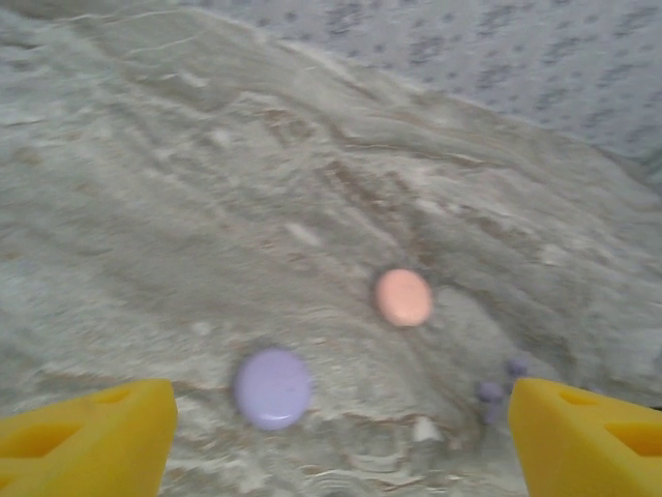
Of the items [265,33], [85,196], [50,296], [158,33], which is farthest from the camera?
[265,33]

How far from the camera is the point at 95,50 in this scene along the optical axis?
340 mm

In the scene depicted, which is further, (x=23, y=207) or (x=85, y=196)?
(x=85, y=196)

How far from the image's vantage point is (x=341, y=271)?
1.104 feet

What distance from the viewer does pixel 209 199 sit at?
1.039 ft

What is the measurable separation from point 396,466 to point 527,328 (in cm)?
20.3

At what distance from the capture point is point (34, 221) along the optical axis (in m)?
0.256

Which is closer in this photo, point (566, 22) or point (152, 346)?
point (152, 346)

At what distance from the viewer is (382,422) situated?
0.950ft

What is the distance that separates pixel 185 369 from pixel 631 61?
0.684 metres

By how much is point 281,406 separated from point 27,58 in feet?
1.054

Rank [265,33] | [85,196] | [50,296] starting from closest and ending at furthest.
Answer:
[50,296], [85,196], [265,33]

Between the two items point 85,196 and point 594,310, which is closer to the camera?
point 85,196

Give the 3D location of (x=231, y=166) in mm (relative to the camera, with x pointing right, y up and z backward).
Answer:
(-82, 69, -341)

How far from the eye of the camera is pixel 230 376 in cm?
26.1

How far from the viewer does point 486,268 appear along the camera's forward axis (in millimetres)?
415

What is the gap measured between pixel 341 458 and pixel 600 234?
18.96 inches

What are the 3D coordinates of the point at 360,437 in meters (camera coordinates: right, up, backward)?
(0.022, -0.130, -0.278)

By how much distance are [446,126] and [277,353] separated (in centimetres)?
37.8

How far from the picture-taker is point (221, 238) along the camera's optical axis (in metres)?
0.306

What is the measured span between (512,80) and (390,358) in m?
0.457

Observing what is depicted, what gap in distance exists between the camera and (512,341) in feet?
1.254

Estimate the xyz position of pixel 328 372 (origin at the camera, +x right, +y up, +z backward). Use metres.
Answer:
(0.000, -0.088, -0.291)
